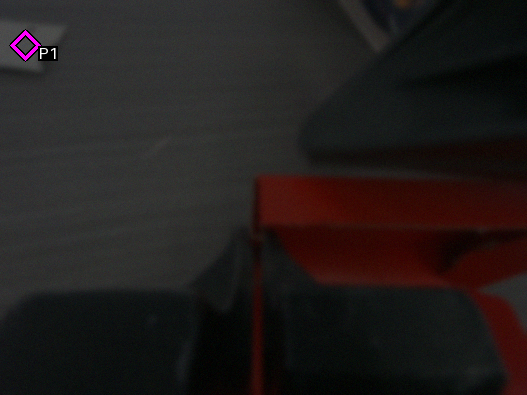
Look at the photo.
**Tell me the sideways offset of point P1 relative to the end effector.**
0.181m to the left

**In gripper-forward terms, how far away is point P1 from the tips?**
~0.171m

